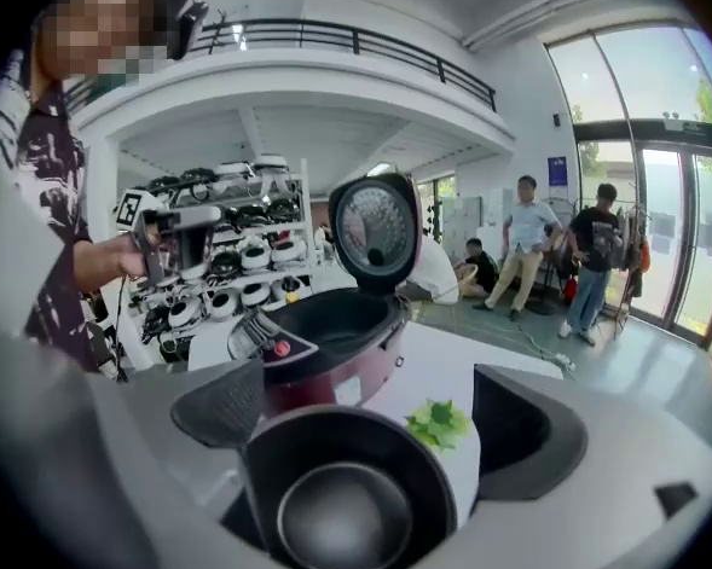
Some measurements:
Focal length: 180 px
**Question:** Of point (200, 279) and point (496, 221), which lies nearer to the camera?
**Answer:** point (200, 279)

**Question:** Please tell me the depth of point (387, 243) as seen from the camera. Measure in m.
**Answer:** 0.42 m

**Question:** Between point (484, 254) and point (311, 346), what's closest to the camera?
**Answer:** point (311, 346)

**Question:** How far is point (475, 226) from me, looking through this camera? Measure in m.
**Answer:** 2.85 m

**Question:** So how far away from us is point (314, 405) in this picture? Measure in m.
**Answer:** 0.21 m

